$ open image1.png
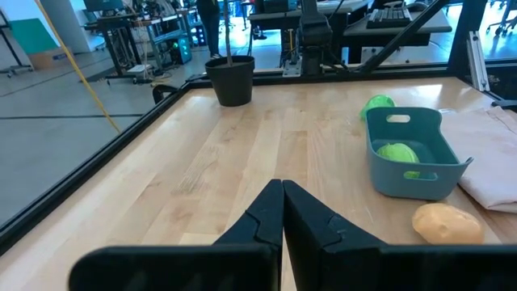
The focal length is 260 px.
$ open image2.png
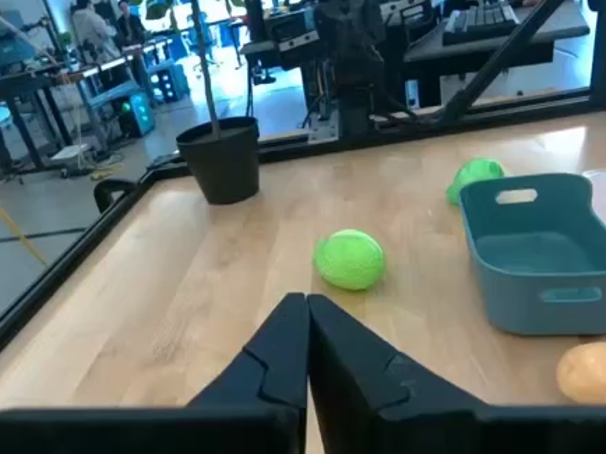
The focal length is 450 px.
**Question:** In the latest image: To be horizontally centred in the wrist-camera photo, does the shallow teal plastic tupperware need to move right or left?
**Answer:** Left

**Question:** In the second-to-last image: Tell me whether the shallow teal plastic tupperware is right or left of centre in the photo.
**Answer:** Right

